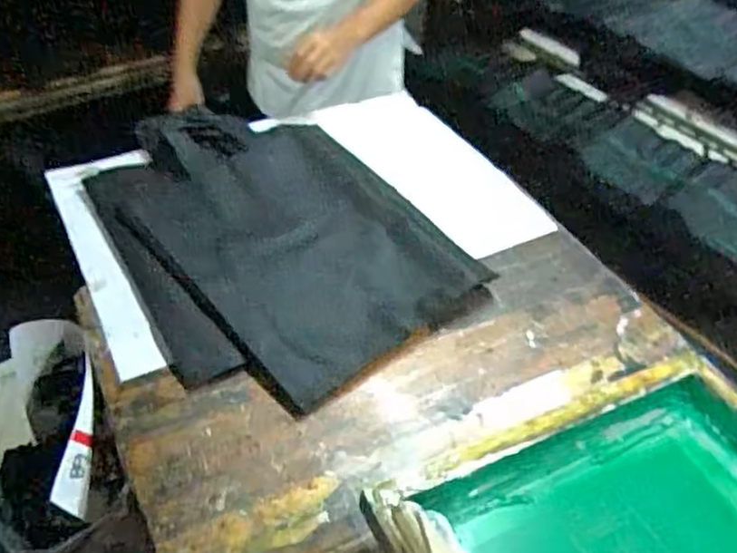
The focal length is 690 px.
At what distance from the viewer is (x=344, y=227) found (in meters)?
1.057

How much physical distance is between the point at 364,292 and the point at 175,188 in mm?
362

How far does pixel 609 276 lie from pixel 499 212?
0.424m

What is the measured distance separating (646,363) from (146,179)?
81.5cm

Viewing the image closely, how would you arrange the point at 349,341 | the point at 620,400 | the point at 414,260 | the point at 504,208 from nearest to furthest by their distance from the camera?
the point at 620,400 < the point at 349,341 < the point at 414,260 < the point at 504,208

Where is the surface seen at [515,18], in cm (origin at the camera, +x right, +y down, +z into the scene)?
(43.7, -76.7, 204.1)

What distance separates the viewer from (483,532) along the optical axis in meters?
0.721

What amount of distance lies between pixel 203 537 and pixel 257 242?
0.444 meters

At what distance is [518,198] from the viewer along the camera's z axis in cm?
145.3

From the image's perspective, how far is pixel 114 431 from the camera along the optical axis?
0.816 meters

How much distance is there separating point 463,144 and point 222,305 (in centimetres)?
71.4

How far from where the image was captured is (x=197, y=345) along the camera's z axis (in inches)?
35.37

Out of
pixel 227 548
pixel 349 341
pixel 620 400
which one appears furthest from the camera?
pixel 349 341

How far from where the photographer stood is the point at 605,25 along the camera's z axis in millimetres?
1847

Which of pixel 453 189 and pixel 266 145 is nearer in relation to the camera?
pixel 266 145

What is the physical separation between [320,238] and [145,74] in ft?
3.046

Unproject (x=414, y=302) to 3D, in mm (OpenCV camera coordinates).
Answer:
(67, 37, 989)

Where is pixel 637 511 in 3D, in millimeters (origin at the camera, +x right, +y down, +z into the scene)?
(302, 264, 769)

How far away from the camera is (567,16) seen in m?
1.963

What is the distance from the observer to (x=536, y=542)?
28.54 inches

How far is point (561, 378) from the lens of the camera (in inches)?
36.66

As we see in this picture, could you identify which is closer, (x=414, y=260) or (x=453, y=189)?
(x=414, y=260)

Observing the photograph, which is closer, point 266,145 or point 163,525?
point 163,525
